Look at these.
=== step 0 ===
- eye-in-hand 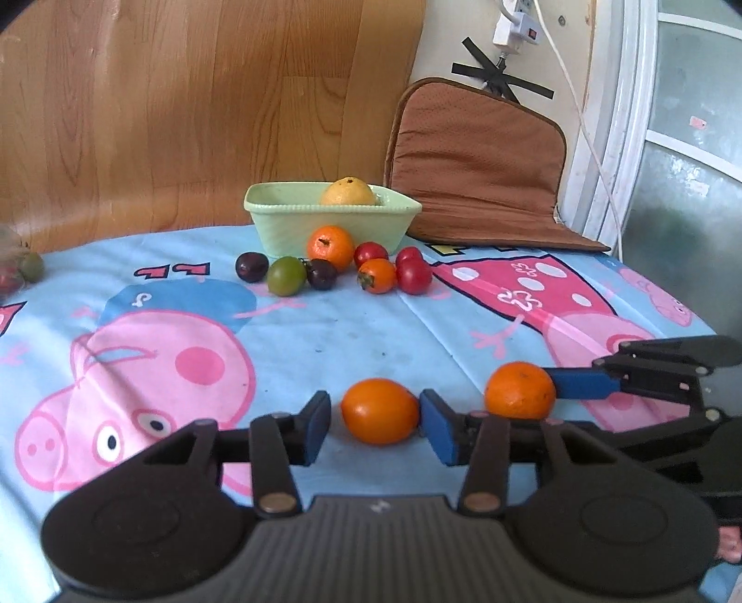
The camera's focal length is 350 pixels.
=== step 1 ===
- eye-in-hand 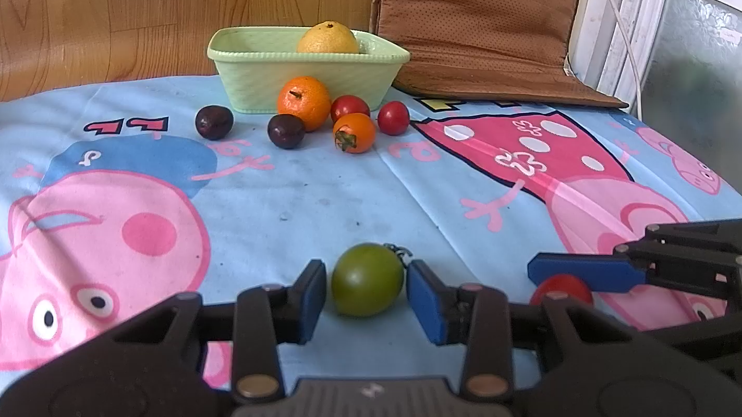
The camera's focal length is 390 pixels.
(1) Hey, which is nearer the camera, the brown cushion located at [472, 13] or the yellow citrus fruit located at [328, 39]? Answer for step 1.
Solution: the yellow citrus fruit
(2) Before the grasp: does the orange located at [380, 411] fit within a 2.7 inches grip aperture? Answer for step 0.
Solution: yes
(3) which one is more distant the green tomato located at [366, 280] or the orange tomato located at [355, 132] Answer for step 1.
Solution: the orange tomato
